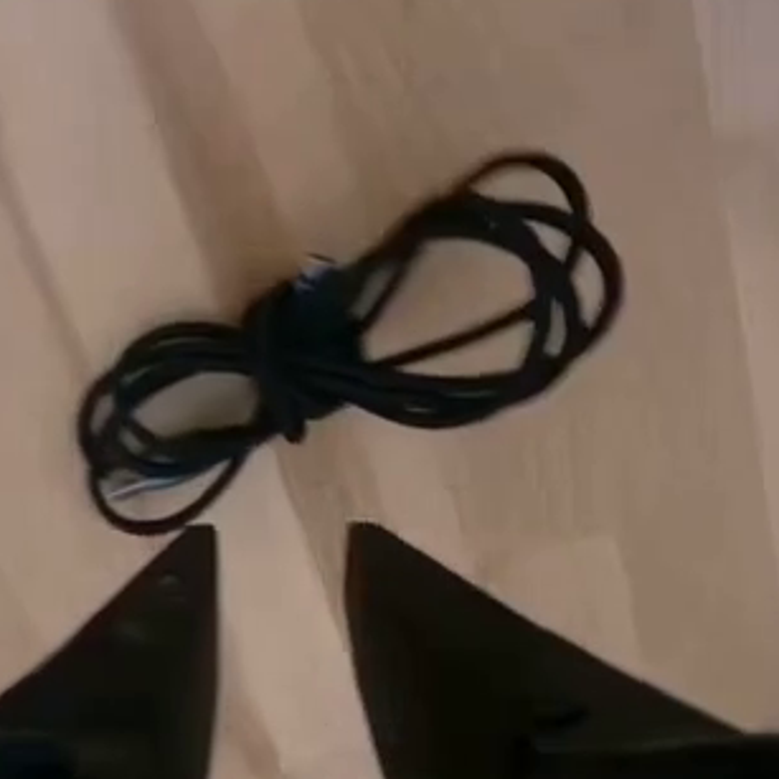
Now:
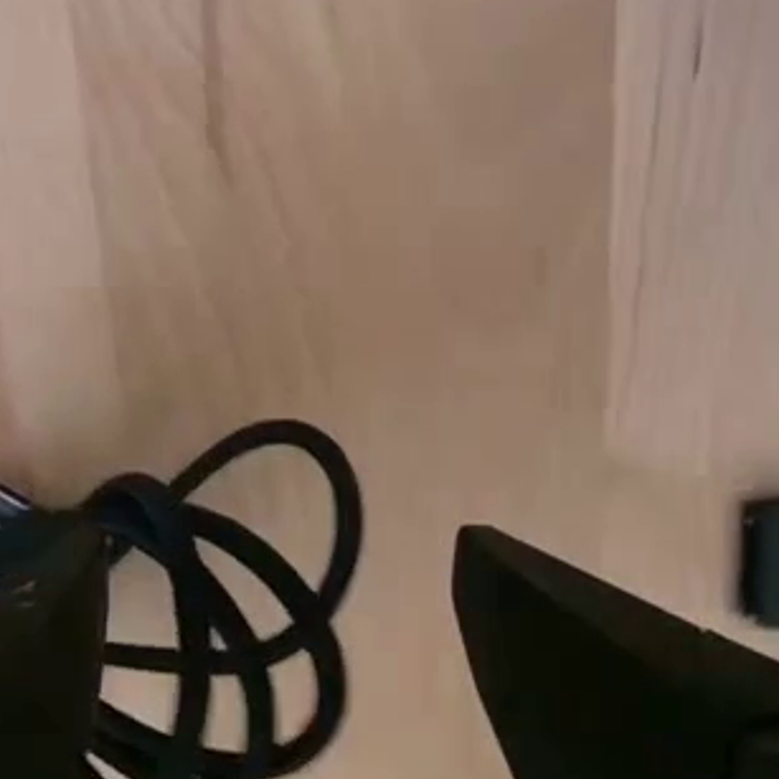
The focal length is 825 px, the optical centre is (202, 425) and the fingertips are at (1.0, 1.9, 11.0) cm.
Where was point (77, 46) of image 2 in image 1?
out of view
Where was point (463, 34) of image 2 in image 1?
out of view
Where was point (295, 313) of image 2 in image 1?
[470, 85]
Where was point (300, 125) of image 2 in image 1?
out of view
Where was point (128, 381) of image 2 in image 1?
[355, 162]
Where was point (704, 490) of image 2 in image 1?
out of view
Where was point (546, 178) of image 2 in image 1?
out of view
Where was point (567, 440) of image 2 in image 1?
[685, 131]
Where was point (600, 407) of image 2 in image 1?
[703, 102]
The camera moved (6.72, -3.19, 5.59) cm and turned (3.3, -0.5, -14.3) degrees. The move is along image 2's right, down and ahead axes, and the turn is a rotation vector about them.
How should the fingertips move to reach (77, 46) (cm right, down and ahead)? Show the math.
Same point in image 1: out of view, so can't triangulate
Depth ≈ 13.9 cm
Right of the camera = (x − centre x) × depth / focal length = (77 − 202) × 13.9 / 825 = -2.1 cm
Down from the camera = (y − centre y) × depth / focal length = (46 − 425) × 13.9 / 825 = -6.4 cm
From the fingertips = (right, down, depth) − fingertips = (-2.1, -6.4, 13.9) − (1.0, 1.9, 11.0) = (-3.1, -8.3, 2.9) cm
Would closing now pinch that exact spot? no
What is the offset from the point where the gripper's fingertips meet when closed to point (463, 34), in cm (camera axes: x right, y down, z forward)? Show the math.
Same point in image 1: out of view, so can't triangulate
Depth ≈ 13.3 cm
Right of the camera = (x − centre x) × depth / focal length = (463 − 202) × 13.3 / 825 = 4.2 cm
Down from the camera = (y − centre y) × depth / focal length = (34 − 425) × 13.3 / 825 = -6.3 cm
From the fingertips = (right, down, depth) − fingertips = (4.2, -6.3, 13.3) − (1.0, 1.9, 11.0) = (3.2, -8.2, 2.3) cm
Would closing now pinch that exact spot? no
